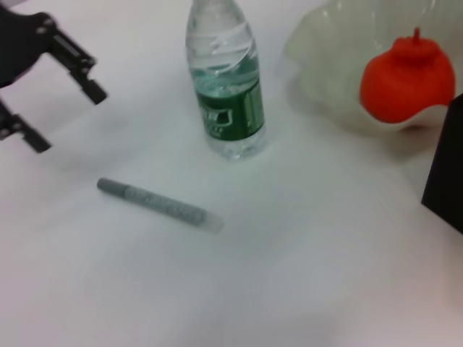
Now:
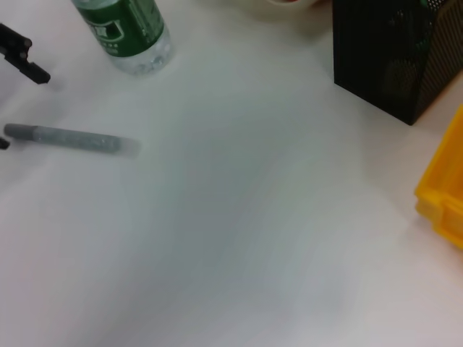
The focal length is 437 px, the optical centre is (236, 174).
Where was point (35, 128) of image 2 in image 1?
[128, 187]
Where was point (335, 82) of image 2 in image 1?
[422, 203]
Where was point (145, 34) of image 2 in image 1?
[248, 125]
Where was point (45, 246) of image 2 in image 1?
[114, 303]
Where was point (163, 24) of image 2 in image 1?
[264, 120]
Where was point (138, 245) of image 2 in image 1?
[206, 323]
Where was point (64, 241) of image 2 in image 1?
[133, 302]
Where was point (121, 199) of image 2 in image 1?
[196, 272]
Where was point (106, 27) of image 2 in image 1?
[219, 113]
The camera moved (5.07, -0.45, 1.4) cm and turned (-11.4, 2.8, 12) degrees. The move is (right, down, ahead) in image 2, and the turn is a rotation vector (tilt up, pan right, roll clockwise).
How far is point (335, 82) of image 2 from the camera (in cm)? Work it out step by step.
Match in image 1: (422, 203)
Lens distortion: small
Without the rotation = (422, 203) rotated by (11.4, -2.8, -12) degrees = (393, 79)
Disparity in x = 393 − 335 = 58 px
Pixels from centre = 393 − 236 = 157 px
Depth = (focal length × move right − pixels from centre × move ahead) ÷ disparity = (437 × 5.07 − 157 × 1.4) ÷ 58 = (2215.59 − 219.8) ÷ 58 = 1995.79 ÷ 58 = 34.4 cm
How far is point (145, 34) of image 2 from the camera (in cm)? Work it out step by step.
Match in image 1: (248, 125)
Lens distortion: small
Without the rotation = (248, 125) rotated by (11.4, -2.8, -12) degrees = (206, 35)
Disparity in x = 206 − 145 = 61 px
Pixels from centre = 206 − 236 = -30 px
Depth = (focal length × move right − pixels from centre × move ahead) ÷ disparity = (437 × 5.07 − (-30) × 1.4) ÷ 61 = (2215.59 − (-42)) ÷ 61 = 2257.59 ÷ 61 = 37.0 cm
